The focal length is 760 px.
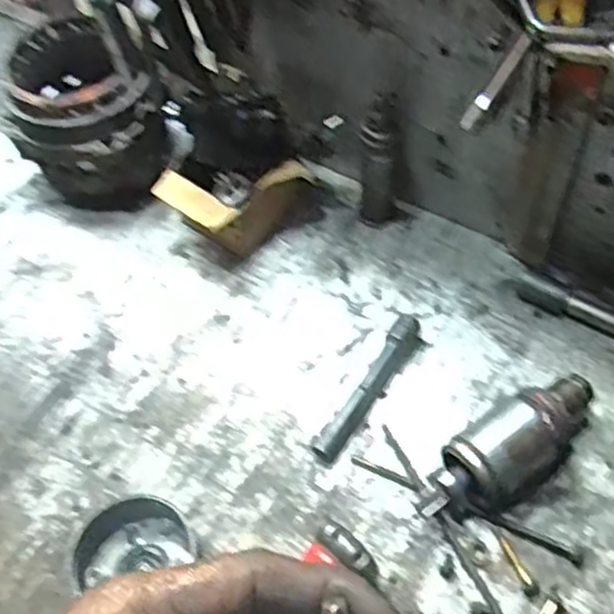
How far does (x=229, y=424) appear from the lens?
57.6 centimetres

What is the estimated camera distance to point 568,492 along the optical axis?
21.02 inches

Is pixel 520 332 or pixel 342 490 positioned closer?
pixel 342 490

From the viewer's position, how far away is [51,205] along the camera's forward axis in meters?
0.71

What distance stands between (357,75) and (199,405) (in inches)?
11.08

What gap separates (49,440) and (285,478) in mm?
184

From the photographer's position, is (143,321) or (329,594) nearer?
(329,594)

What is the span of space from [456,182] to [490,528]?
273 mm

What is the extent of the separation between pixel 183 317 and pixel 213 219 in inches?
3.49

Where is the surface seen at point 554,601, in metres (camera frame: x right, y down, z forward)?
(0.159, 0.189, 0.487)

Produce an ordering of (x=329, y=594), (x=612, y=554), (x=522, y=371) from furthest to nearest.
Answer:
(x=522, y=371) → (x=612, y=554) → (x=329, y=594)

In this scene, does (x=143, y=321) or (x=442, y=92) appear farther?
(x=143, y=321)

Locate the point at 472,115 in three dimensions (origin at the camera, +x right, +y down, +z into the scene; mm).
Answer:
(102, -118, 469)

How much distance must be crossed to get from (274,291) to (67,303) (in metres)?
0.18

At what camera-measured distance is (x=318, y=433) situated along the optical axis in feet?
1.85

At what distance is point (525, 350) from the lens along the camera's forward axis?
0.60m

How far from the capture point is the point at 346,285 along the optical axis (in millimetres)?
644

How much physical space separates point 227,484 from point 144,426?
0.08 metres

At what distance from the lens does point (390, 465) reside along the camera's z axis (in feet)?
1.81

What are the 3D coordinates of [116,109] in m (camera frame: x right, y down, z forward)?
(-0.155, -0.161, 0.623)

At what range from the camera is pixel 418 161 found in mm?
616

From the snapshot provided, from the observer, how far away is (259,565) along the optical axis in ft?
0.74

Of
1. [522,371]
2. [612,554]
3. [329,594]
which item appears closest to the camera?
[329,594]
